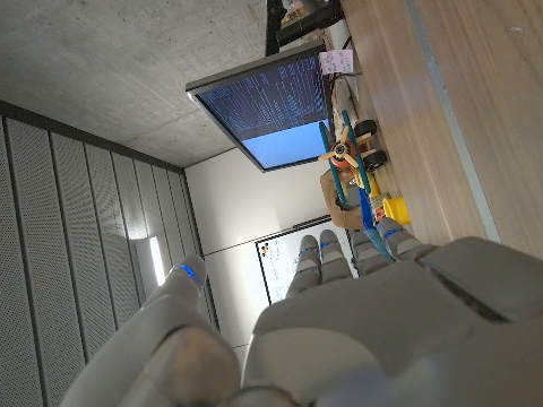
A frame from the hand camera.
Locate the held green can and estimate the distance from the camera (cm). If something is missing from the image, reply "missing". missing
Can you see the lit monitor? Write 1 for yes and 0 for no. 1
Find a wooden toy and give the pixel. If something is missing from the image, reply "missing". column 351, row 159
